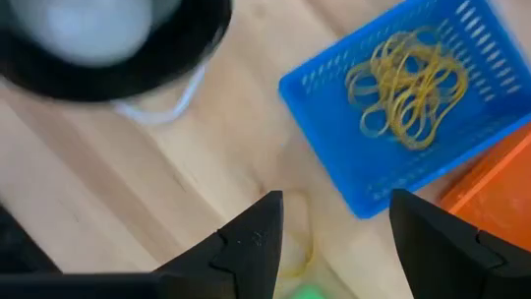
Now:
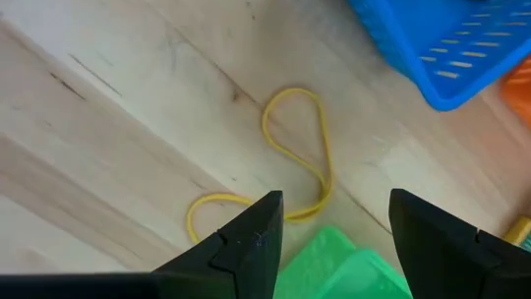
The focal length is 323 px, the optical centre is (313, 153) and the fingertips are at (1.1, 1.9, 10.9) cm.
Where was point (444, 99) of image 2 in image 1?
[365, 211]
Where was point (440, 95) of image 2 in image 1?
[363, 209]
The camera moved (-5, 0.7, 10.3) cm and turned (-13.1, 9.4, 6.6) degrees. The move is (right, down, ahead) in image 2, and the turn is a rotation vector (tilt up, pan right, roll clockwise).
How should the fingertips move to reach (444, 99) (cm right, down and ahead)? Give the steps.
In image 1: (365, 211)
Lens distortion: small
With the camera's turn undone = (365, 211) rotated by (13.1, -9.4, -6.6) degrees = (313, 133)
Parallax in x = 313 - 444 = -131 px
Pixels from centre = 313 - 313 = 0 px
Depth = (focal length * move right - pixels from centre * move ahead) / parallax = (323 * (-5) - 0 * 10.3) / (-131) = (-1615 - 0) / (-131) = -1615 / (-131) = 12.3 cm
Right of the camera = (x - centre x) * depth / focal length = (444 - 313) * 12.3 / 323 = 5.0 cm
Down from the camera = (y - centre y) * depth / focal length = (99 - 153) * 12.3 / 323 = -2.1 cm
From the fingertips = (right, down, depth) - fingertips = (5.0, -2.1, 12.3) - (1.1, 1.9, 10.9) = (3.9, -4.0, 1.4) cm
Is that point where the fingertips would close? no
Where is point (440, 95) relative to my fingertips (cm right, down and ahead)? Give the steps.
In image 1: (363, 209)
Lens distortion: small
With the camera's turn undone = (363, 209) rotated by (13.1, -9.4, -6.6) degrees = (311, 131)
Parallax in x = 311 - 440 = -129 px
Pixels from centre = 311 - 313 = -2 px
Depth = (focal length * move right - pixels from centre * move ahead) / parallax = (323 * (-5) - (-2) * 10.3) / (-129) = (-1615 - (-20.6)) / (-129) = -1594.4 / (-129) = 12.4 cm
Right of the camera = (x - centre x) * depth / focal length = (440 - 313) * 12.4 / 323 = 4.9 cm
Down from the camera = (y - centre y) * depth / focal length = (95 - 153) * 12.4 / 323 = -2.2 cm
From the fingertips = (right, down, depth) - fingertips = (4.9, -2.2, 12.4) - (1.1, 1.9, 10.9) = (3.8, -4.1, 1.5) cm
Is that point where the fingertips would close? no
